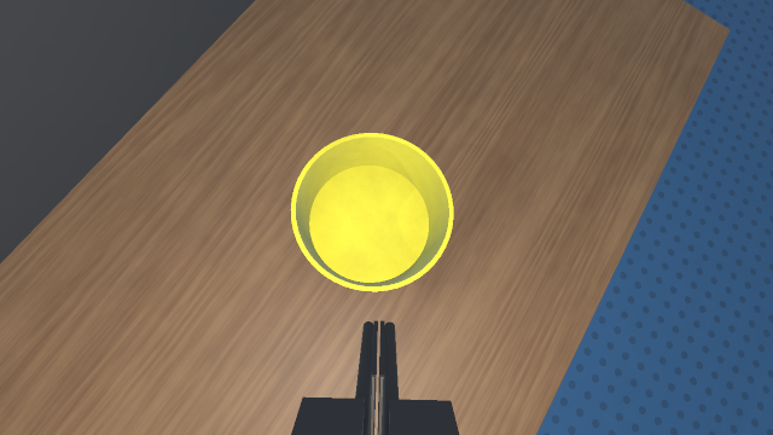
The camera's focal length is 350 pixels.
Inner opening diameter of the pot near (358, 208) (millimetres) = 145
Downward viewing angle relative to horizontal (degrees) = 77
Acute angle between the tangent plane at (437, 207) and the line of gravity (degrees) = 5
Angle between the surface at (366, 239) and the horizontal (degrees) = 0
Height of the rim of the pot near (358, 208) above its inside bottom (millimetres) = 65
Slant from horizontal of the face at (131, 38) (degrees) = 90
